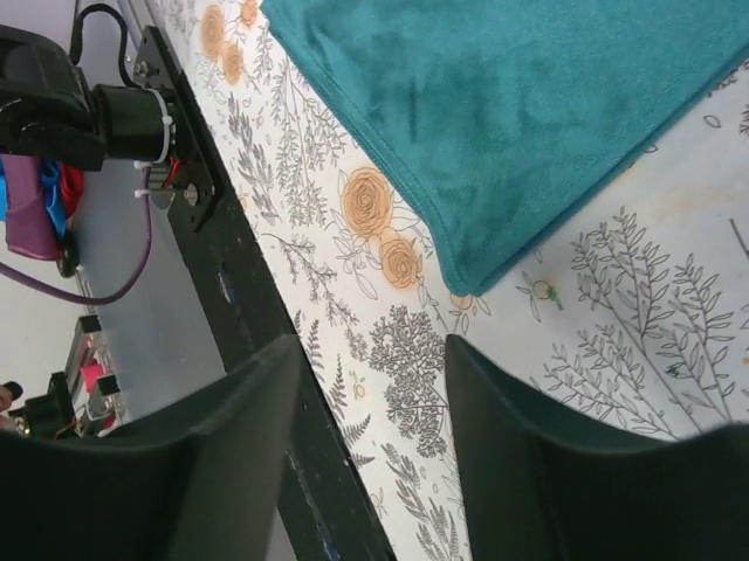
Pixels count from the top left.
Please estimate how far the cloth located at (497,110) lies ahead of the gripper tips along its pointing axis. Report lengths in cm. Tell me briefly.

About 10.0 cm.

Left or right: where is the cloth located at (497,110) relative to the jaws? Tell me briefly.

Hmm, right.

